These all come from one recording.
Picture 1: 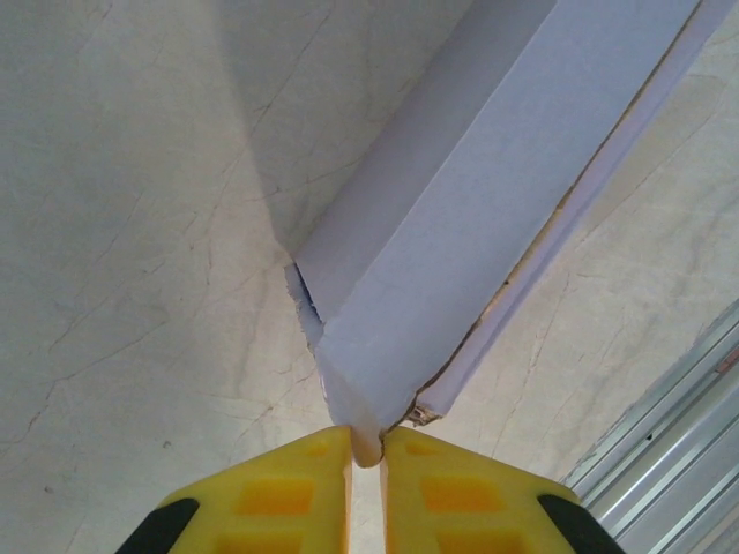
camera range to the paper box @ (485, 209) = 96 mm
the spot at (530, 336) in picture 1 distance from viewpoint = 243 mm
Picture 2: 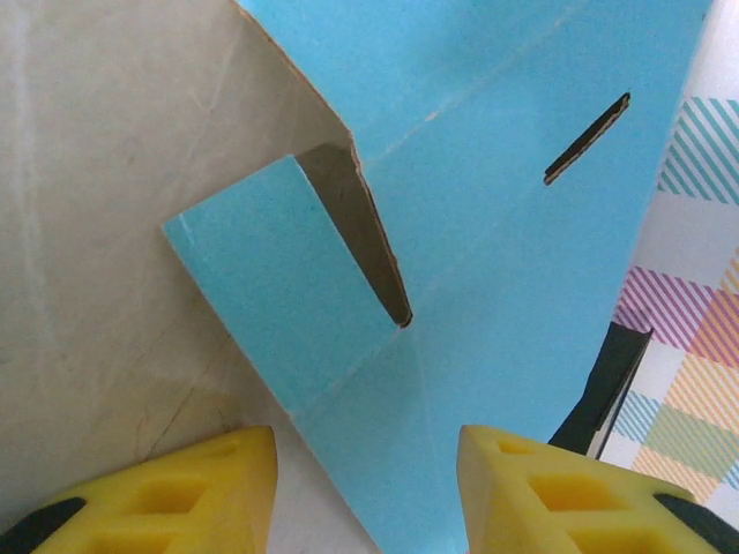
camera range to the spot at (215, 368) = 81 mm
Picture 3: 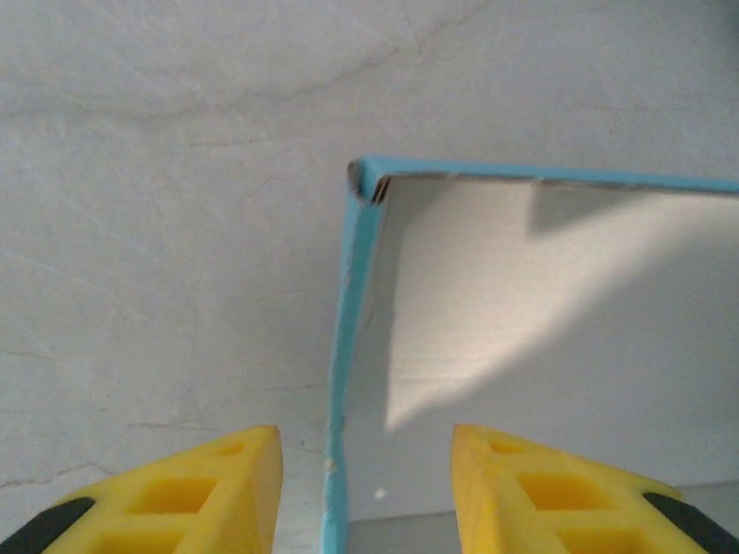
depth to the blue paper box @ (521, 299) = 177 mm
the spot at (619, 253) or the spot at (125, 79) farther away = the spot at (619, 253)
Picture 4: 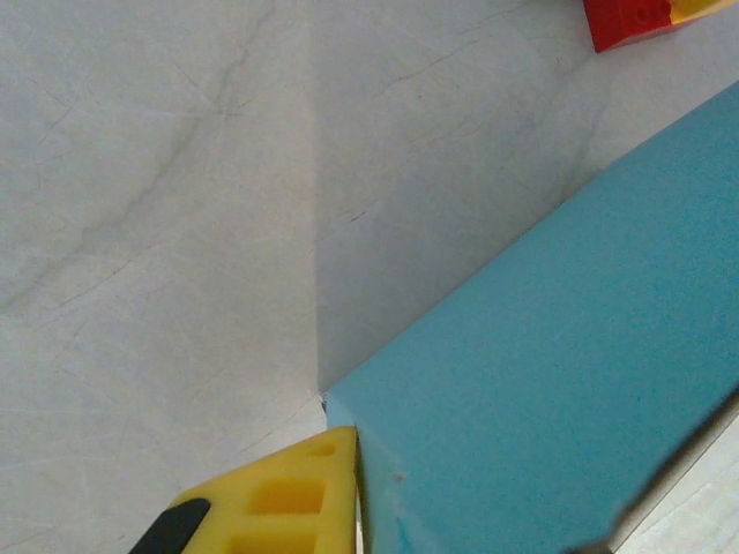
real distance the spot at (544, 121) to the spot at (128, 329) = 219 mm
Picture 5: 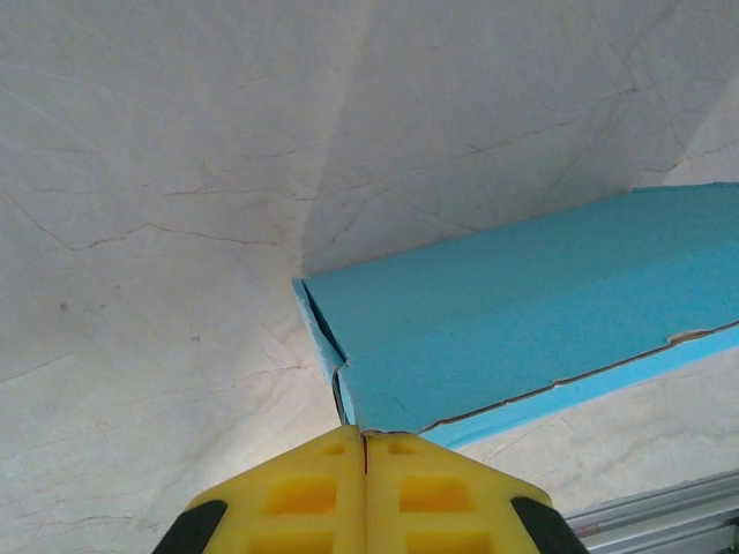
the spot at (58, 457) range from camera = 226 mm
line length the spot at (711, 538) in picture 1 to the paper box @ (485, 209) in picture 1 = 308 mm
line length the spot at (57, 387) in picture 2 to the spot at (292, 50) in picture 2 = 59 mm
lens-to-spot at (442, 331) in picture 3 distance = 171 mm
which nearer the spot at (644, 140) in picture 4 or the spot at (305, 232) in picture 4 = the spot at (305, 232) in picture 4
